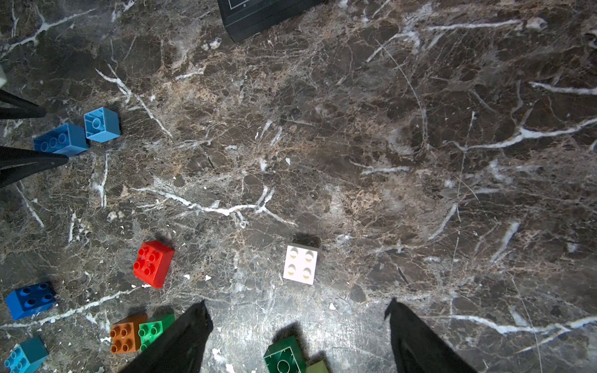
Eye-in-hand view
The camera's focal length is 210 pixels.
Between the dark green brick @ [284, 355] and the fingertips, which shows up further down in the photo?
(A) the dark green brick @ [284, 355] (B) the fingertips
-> A
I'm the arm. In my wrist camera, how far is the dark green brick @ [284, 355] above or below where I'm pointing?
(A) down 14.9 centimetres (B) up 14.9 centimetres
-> A
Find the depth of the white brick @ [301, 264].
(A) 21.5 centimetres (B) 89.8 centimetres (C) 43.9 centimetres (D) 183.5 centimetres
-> A
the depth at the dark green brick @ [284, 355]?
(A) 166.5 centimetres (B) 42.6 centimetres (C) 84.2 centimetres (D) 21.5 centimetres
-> D
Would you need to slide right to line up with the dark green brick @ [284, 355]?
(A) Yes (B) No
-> B
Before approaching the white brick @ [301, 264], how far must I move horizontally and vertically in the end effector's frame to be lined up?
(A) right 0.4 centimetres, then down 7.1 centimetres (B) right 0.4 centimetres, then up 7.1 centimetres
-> A
